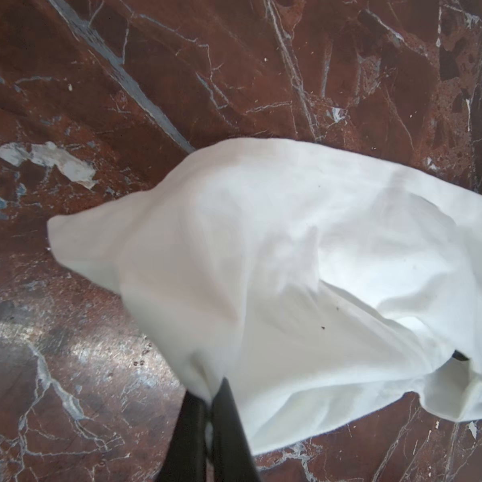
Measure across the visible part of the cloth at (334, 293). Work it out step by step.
Physical size ≈ 19.7 cm
Edge pixels: (312, 144), (354, 418)
Apparent size = √((354 - 312)² + (418 - 144)²) = 277 px
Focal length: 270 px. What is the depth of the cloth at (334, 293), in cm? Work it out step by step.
Depth = focal length × physical size / apparent size = 270 × 19.7 / 277 = 19.2 cm
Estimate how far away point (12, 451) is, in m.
0.15
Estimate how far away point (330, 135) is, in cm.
19.7
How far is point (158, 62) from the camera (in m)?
0.15
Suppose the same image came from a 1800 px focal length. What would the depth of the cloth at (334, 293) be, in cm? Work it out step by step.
Depth = focal length × physical size / apparent size = 1800 × 19.7 / 277 = 128.0 cm
